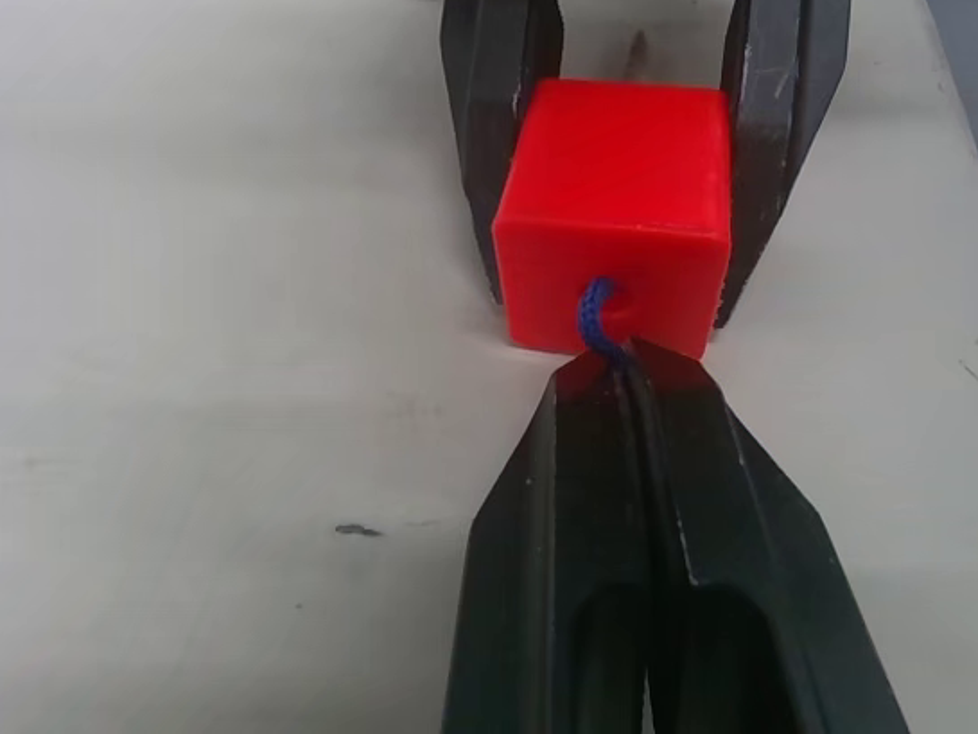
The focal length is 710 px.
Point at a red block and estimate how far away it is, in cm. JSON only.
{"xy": [618, 191], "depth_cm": 9.3}
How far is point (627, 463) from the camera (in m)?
0.068
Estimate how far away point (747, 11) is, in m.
0.100
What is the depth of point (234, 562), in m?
0.098
